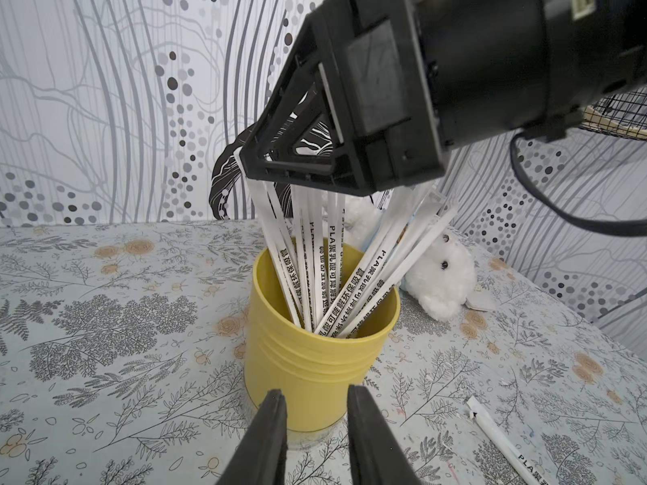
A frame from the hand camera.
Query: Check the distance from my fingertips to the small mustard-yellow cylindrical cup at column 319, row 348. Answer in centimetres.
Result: My estimate: 7.3 cm.
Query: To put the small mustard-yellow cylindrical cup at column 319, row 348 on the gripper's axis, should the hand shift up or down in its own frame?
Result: You'd move down.
